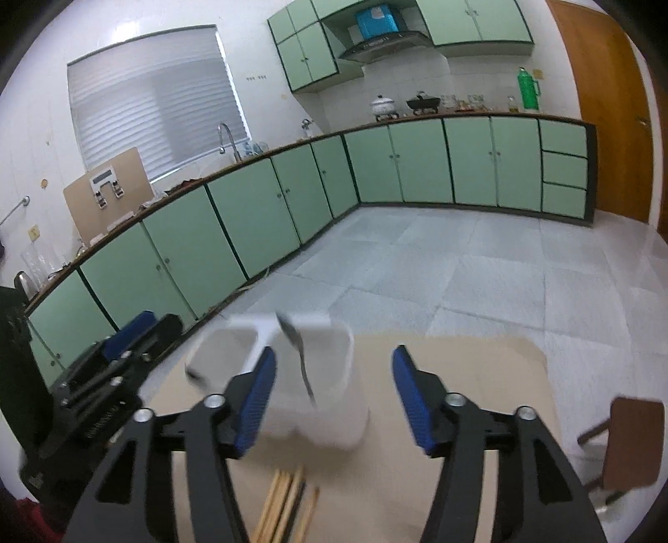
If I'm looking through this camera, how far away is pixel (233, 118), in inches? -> 67.9 inches
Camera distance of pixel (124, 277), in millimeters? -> 983 millimeters
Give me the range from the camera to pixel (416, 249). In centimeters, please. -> 147.0 centimeters
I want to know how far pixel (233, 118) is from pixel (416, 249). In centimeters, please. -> 182.6 centimeters
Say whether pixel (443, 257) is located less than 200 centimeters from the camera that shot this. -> Yes
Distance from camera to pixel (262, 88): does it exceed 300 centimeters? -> No
